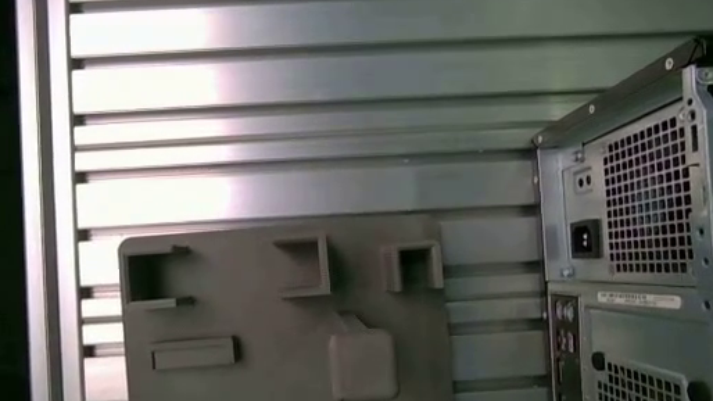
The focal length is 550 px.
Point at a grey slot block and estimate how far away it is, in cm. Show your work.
Pixel: (186, 354)
Endpoints: (153, 356), (233, 350)
Size in the image = √((233 − 153)² + (356 − 350)²) = 80 px
Actual size ≈ 5.3 cm
Depth = focal length × actual size ÷ size in the image = 550 × 5.3 ÷ 80 = 36.4 cm
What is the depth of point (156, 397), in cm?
36.5
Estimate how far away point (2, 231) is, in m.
1.186
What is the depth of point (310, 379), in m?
0.369
